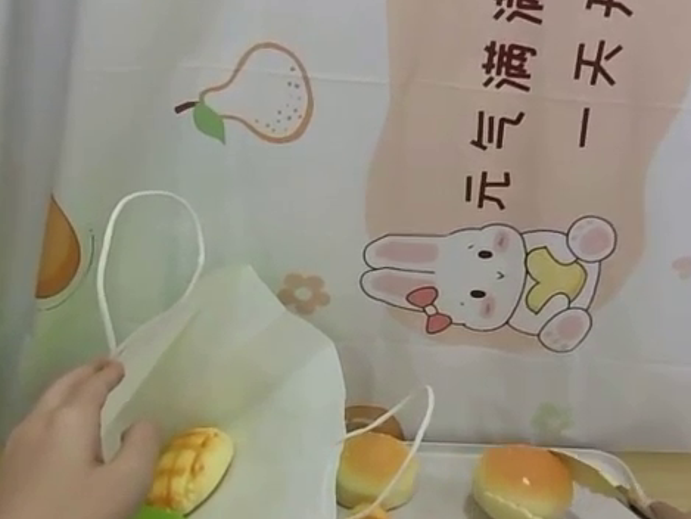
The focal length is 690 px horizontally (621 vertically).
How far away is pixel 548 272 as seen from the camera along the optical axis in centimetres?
65.8

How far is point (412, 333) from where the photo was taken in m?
0.704

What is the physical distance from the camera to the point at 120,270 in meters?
0.727

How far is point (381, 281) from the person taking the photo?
2.218 feet

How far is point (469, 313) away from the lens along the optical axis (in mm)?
689

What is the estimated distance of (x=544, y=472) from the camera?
622 millimetres

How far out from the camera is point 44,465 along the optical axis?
31.9 centimetres

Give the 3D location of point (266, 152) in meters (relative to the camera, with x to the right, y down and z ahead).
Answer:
(-0.070, -0.107, 0.631)

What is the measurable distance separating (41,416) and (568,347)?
0.510 meters

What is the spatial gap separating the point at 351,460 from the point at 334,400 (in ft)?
0.435

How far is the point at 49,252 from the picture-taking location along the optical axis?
0.638 meters

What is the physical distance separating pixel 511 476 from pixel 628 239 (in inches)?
10.80

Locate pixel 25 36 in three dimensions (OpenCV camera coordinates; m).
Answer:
(-0.258, -0.200, 0.582)

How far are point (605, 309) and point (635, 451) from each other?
214 mm

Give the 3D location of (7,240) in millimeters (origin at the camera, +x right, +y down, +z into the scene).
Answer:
(-304, -18, 647)

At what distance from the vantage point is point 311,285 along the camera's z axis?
676mm
